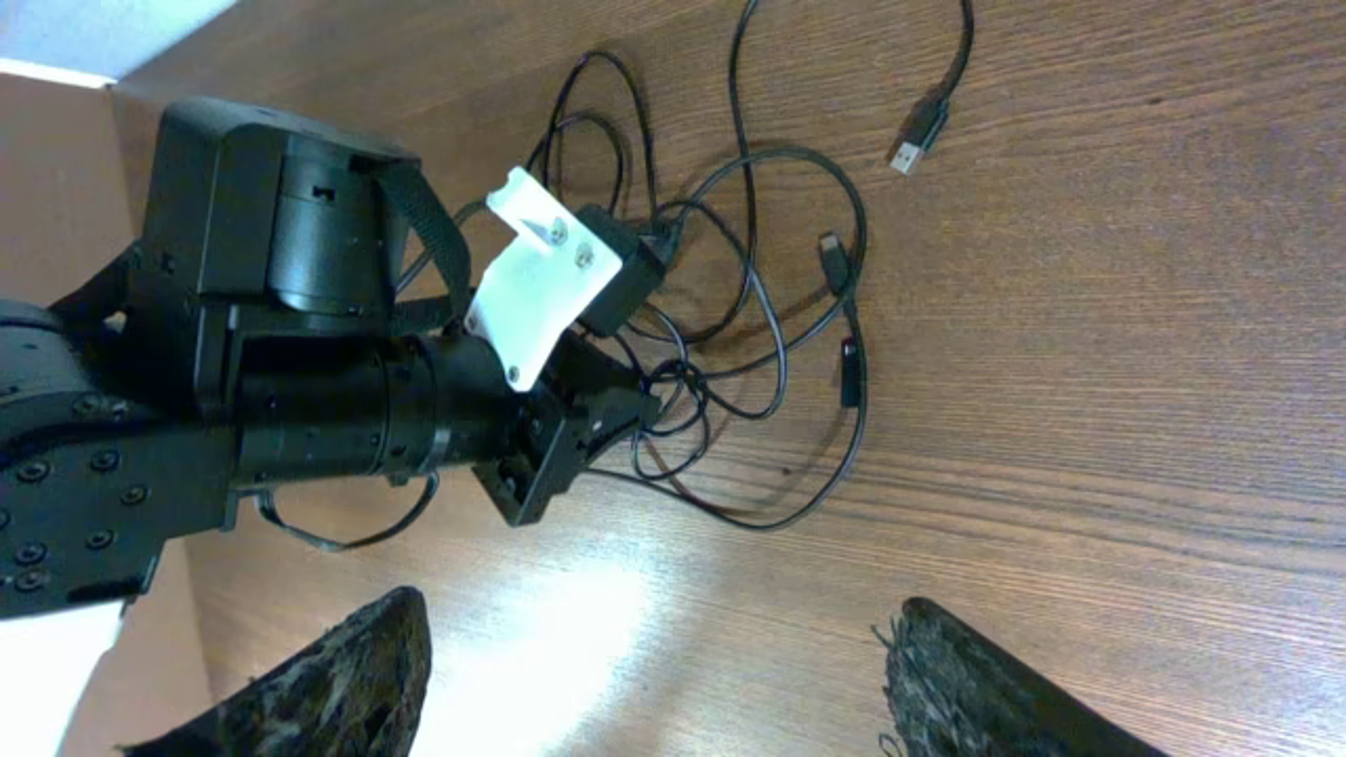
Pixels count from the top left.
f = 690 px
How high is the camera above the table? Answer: It's 335 mm up.
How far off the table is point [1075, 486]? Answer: It's 0 mm up.
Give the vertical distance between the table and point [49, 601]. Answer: Its height is 289 mm.
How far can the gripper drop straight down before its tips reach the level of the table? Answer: I'd estimate 262 mm.
